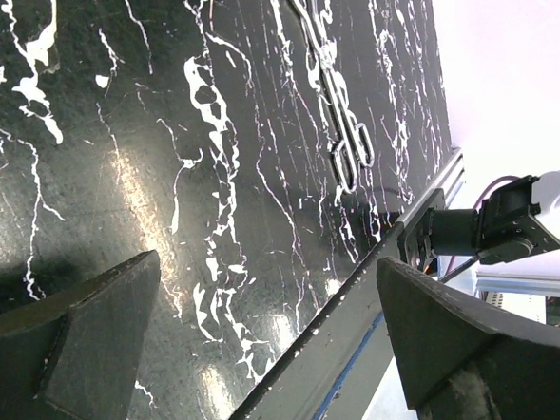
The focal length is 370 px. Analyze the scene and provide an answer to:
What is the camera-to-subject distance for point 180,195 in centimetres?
19.7

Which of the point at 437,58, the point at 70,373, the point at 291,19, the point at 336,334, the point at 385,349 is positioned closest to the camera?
the point at 70,373

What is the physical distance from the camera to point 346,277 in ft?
1.117

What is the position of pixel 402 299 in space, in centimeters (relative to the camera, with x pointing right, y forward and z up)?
(4.1, 12.3, -3.0)

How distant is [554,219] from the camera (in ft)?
1.275

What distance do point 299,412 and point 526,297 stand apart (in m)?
0.863

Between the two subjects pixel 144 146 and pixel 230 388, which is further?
pixel 230 388

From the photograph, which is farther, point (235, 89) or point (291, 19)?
point (291, 19)

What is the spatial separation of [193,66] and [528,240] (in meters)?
0.397

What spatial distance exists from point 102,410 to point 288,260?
0.182 meters

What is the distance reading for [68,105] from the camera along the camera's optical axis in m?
0.154

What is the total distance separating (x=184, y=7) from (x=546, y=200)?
39.6 centimetres

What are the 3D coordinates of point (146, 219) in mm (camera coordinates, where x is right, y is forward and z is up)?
(-65, 181, -5)

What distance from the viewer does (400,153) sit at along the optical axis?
467mm

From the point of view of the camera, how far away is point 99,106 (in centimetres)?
16.5

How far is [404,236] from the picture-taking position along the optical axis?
444 millimetres

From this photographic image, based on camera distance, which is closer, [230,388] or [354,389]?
[230,388]

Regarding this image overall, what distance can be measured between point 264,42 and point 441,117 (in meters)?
0.472

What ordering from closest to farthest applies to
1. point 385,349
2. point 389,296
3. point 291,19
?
point 389,296 < point 291,19 < point 385,349

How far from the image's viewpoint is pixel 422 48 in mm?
565

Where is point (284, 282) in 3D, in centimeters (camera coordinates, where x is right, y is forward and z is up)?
(0.3, 26.7, -5.2)

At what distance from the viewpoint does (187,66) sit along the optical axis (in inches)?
8.11

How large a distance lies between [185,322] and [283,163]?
5.20 inches
